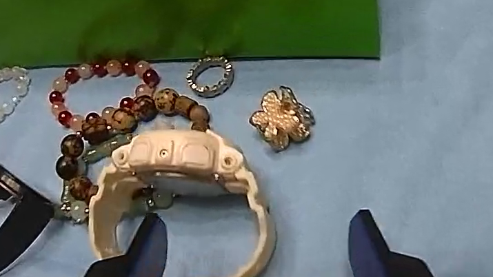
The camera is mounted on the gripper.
Question: In image coordinates where x increases rightward, what sign, positive or negative, does the horizontal displacement from the white watch to the flower brooch have?
Answer: Positive.

Question: If the camera photo were rotated 360 degrees, which side of the white watch would the flower brooch appear on: right or left?
Answer: Right.

